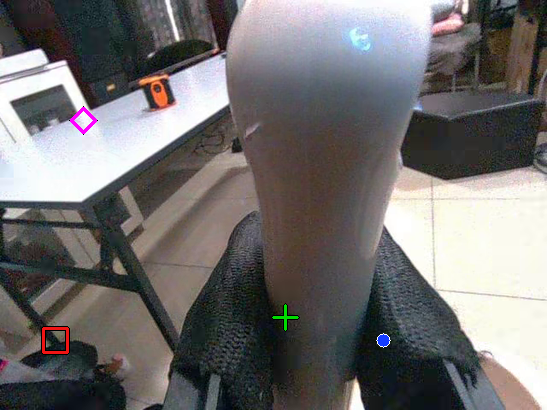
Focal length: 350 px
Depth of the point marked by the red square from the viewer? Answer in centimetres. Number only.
103.5
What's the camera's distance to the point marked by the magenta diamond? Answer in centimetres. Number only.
107.3
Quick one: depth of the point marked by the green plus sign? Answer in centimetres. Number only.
6.0
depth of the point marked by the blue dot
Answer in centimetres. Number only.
5.7
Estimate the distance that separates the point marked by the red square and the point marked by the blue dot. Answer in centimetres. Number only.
125.0
